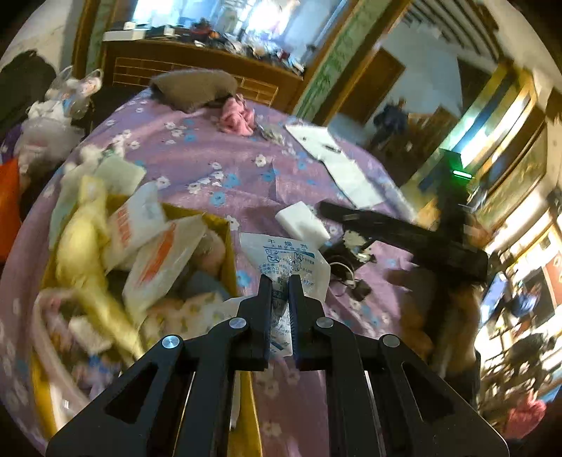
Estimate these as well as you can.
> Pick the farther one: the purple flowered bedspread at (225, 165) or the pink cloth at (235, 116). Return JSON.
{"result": "pink cloth"}
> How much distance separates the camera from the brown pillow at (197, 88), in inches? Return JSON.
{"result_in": 16.2}
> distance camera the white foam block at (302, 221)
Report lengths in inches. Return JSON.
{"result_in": 12.9}
